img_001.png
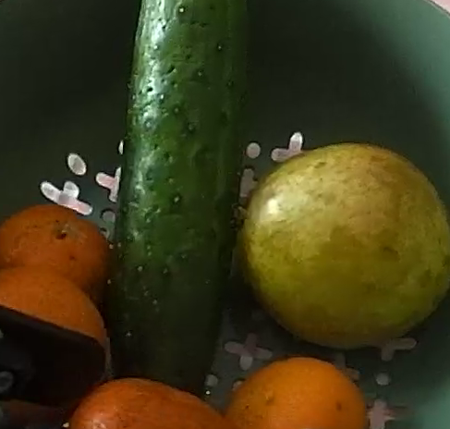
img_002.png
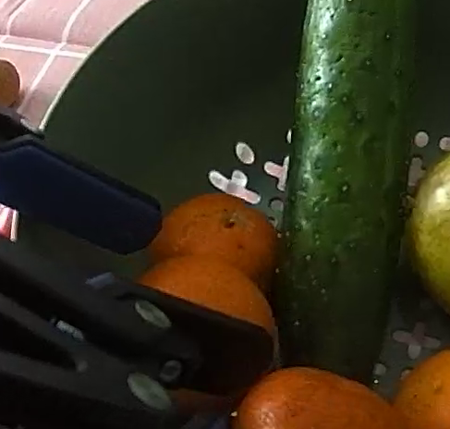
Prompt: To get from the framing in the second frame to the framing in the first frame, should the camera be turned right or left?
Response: Right

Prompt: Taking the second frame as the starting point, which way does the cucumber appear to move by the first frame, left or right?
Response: Left

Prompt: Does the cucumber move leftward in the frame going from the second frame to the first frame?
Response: Yes

